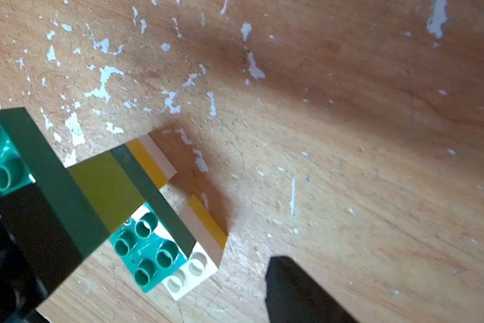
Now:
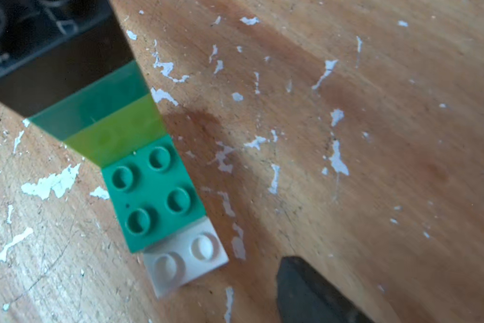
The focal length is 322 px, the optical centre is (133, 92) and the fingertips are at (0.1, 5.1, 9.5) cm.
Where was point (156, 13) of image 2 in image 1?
out of view
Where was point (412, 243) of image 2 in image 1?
[322, 112]
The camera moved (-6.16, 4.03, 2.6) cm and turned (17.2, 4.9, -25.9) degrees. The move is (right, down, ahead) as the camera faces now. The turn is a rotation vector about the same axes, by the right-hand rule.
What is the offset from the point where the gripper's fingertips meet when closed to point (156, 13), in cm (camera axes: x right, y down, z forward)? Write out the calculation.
In image 1: out of view, so can't triangulate
Depth by eye ≈ 22.5 cm
Right of the camera ≈ 1.6 cm
Down from the camera ≈ -5.1 cm
Offset = (right, down, depth) - fingertips = (1.6, -5.1, 22.5) - (0.1, 5.1, 9.5) = (1.5, -10.2, 13.0) cm
Between the fingers? no
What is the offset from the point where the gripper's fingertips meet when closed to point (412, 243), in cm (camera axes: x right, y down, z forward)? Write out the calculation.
In image 1: (322, 112)
Lens distortion: small
Corrected for the turn = (322, 112) rotated by (-17.2, -4.9, 25.9) degrees = (254, 290)
Parallax in x = 254 - 412 = -158 px
Pixels from centre = 254 - 133 = 121 px
Depth = (focal length × move right - pixels from centre × move ahead) / parallax = (322 × (-6.16) - 121 × 2.6) / (-158) = (-1983.52 - 314.6) / (-158) = -2298.12 / (-158) = 14.5 cm
Right of the camera ≈ 12.6 cm
Down from the camera ≈ 6.4 cm
Offset = (right, down, depth) - fingertips = (12.6, 6.4, 14.5) - (0.1, 5.1, 9.5) = (12.5, 1.3, 5.0) cm
Between the fingers? no
